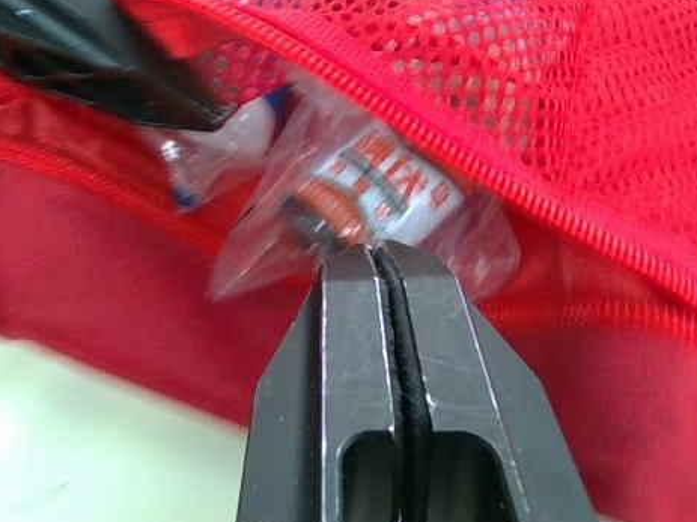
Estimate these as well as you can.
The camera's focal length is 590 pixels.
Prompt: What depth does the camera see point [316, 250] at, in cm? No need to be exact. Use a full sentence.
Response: The estimated depth of point [316, 250] from the camera is 12 cm.

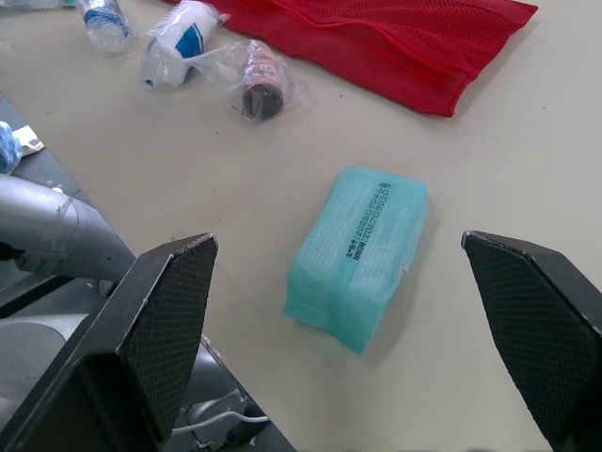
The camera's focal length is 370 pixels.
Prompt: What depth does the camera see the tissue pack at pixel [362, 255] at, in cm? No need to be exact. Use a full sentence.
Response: The estimated depth of the tissue pack at pixel [362, 255] from the camera is 16 cm.

